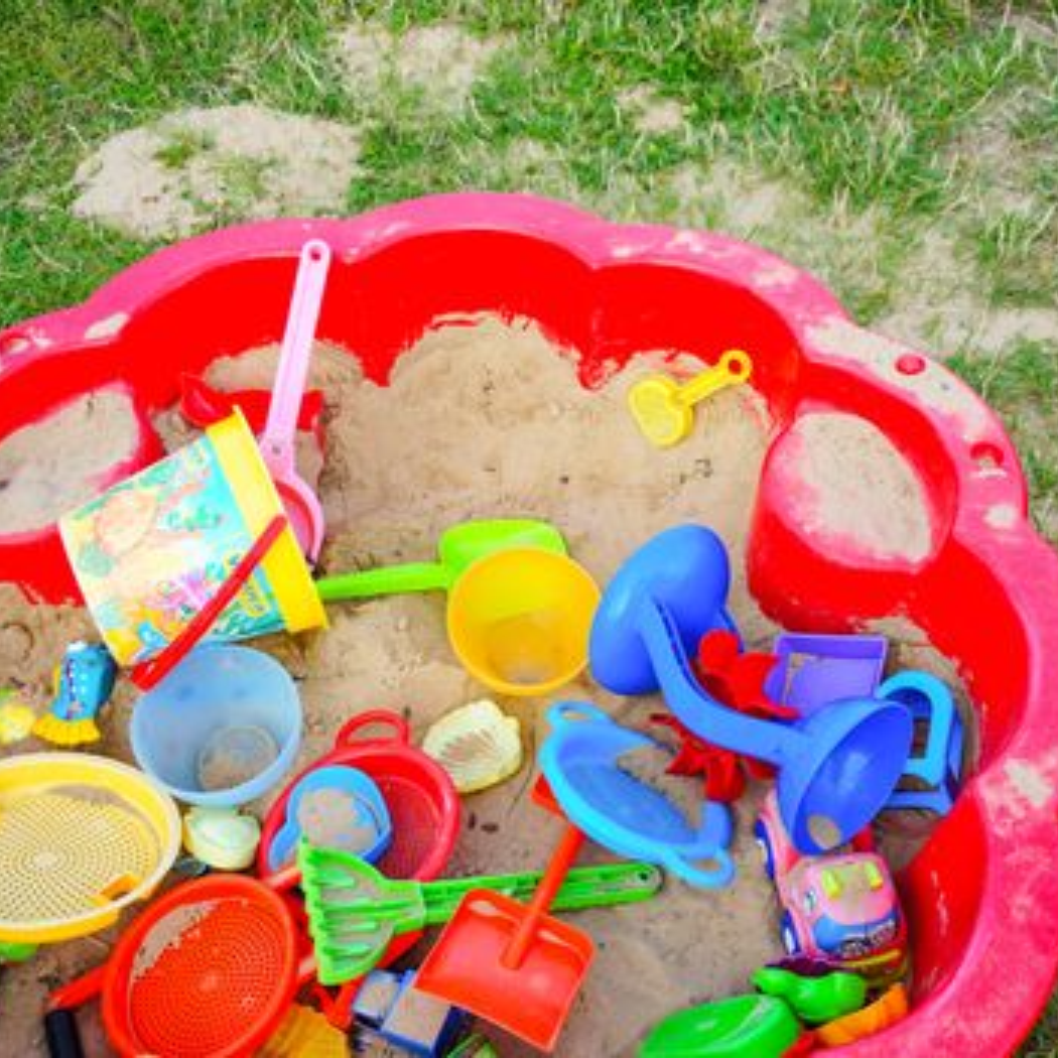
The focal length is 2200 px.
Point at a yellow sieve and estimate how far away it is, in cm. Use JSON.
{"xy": [40, 844], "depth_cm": 140.1}
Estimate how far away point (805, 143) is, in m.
1.869
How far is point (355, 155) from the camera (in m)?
1.879
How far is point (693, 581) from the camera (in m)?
1.433
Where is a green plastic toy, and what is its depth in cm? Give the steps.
Position in the image: (418, 905)
Opposite edges: (309, 914), (660, 878)
Size in the image = √((660 − 309)² + (914 − 878)²) = 353 px
True size ≈ 21.4 cm
Depth = focal length × true size ÷ size in the image = 2200 × 21.4 ÷ 353 = 133.4 cm
